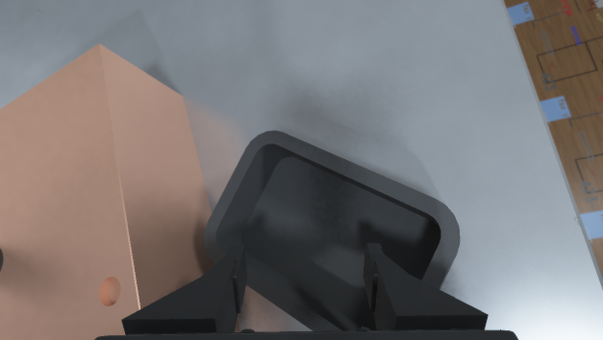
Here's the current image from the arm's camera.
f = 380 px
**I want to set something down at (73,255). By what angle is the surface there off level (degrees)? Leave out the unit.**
0

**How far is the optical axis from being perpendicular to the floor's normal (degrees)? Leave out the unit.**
64

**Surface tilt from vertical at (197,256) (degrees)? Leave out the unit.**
0

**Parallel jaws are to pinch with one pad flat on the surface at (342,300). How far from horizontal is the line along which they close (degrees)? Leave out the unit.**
90

